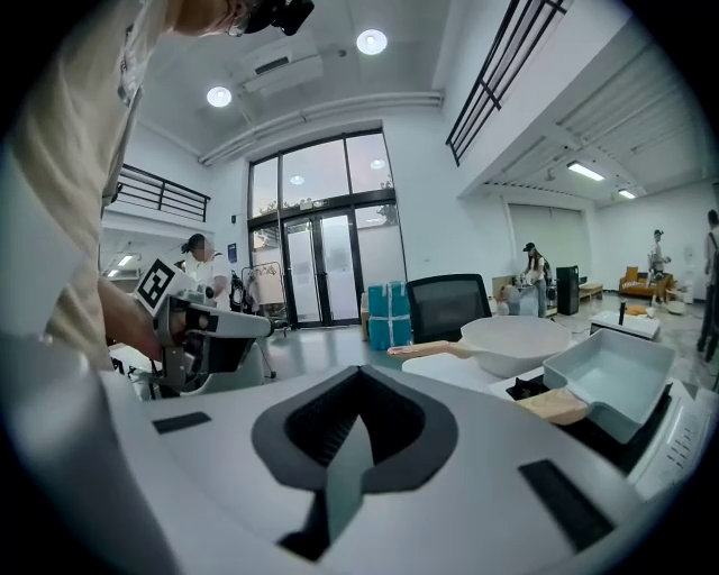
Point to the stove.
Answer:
(525, 389)

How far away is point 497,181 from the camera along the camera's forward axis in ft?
8.185

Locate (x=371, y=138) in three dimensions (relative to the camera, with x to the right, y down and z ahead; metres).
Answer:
(0.280, -3.343, 3.219)

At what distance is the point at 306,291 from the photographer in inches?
138.96

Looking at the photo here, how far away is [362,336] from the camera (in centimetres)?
276.0

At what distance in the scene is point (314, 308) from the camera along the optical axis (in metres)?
3.530

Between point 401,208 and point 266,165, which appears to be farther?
point 266,165

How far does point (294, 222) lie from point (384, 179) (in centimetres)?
215.3

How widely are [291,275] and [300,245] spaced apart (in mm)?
689

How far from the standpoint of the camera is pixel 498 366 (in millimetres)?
281

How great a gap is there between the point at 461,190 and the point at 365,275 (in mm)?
2459

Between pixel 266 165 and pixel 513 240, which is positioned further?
pixel 266 165

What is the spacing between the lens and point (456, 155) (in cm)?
260.4

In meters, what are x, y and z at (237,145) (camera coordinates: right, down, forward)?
(-2.994, -3.391, 2.928)

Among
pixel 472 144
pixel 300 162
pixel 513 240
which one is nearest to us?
pixel 472 144

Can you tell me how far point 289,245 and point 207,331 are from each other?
3736 millimetres

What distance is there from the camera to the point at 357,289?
3.399 m

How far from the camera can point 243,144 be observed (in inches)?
115.79
